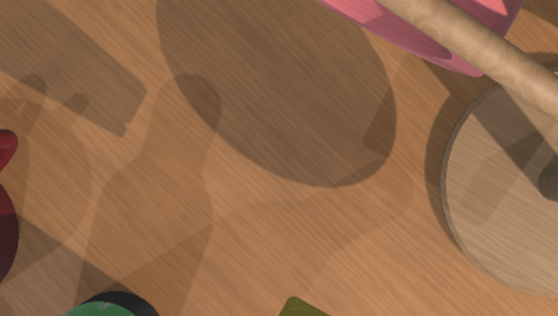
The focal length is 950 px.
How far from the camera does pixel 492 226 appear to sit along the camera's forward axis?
54.5 cm

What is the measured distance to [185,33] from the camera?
570 mm

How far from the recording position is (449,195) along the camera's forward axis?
54.6cm

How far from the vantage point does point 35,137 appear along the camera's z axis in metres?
0.577

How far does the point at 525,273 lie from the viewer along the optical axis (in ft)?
1.783

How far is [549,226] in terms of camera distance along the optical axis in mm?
542
